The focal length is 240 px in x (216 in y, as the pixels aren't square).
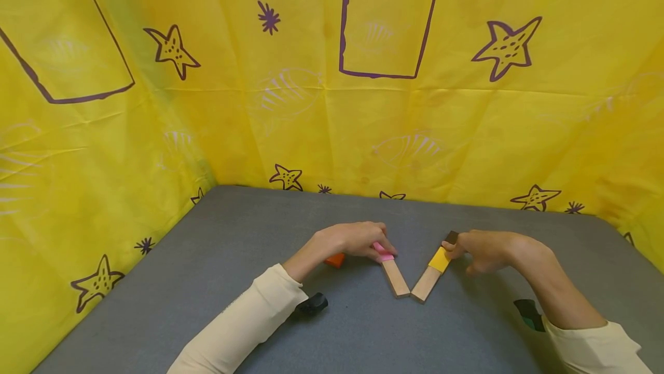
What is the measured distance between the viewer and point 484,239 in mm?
365

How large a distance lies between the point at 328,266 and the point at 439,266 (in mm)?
214

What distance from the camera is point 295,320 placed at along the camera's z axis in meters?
0.387

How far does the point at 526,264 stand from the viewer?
31.0cm

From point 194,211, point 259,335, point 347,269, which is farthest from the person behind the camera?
point 194,211

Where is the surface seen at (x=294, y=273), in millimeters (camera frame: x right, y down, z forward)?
(-60, 143, 355)

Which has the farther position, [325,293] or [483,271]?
[325,293]

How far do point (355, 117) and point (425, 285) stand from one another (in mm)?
386

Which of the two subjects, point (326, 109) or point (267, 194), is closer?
point (326, 109)

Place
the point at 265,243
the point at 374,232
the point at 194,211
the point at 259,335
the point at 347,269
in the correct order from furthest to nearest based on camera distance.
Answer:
the point at 194,211, the point at 265,243, the point at 347,269, the point at 374,232, the point at 259,335

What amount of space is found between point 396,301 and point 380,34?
19.98 inches

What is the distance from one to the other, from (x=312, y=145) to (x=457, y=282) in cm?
43.8

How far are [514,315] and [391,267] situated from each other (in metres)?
0.208

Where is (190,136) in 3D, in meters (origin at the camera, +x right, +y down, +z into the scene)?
(-0.377, -0.142, 0.624)

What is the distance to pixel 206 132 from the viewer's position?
60.9cm

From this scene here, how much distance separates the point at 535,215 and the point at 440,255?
0.303 meters

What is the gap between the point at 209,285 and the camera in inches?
17.70

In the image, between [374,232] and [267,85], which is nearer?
[374,232]

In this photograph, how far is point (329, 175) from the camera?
634 mm

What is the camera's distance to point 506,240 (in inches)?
13.15

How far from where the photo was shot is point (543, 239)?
1.625 feet

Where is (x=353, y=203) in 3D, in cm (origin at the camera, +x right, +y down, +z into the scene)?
(4.6, 5.2, 64.4)

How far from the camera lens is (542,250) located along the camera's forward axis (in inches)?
12.33
